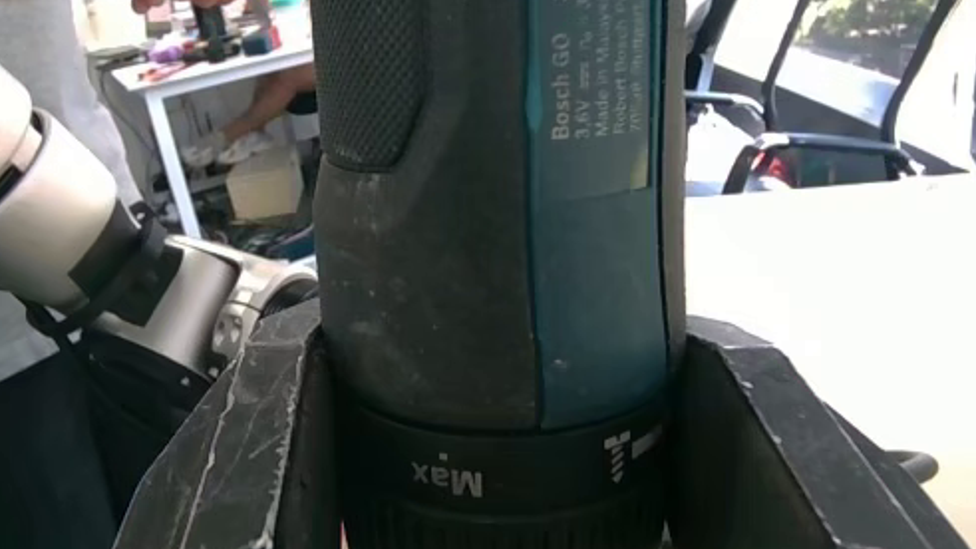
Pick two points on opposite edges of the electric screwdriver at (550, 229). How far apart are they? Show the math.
Real span ≈ 3.5 cm
Opposite edges: (319, 229), (680, 229)
Span in pixels = 680 - 319 = 361 px
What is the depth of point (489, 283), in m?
0.068
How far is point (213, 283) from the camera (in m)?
0.319
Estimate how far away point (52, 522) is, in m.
0.584
